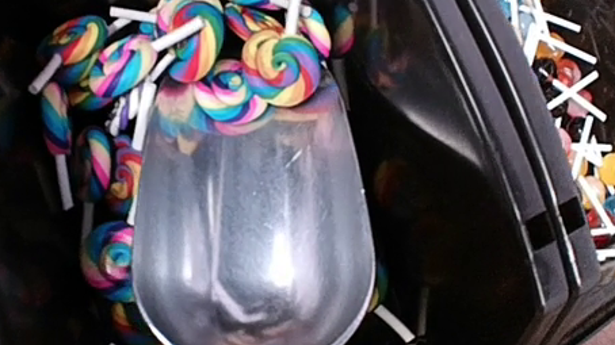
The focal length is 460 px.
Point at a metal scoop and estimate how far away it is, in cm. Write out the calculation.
Location: (249, 225)
Edge pixels: (133, 284), (372, 274)
Size in the image = sqrt((372 - 133)**2 + (284 - 274)**2) = 239 px
Actual size ~ 5.6 cm
Depth = focal length * actual size / size in the image = 460 * 5.6 / 239 = 10.8 cm
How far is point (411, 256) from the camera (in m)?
0.132
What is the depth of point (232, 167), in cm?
12.7
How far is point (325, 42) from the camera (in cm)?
14.5
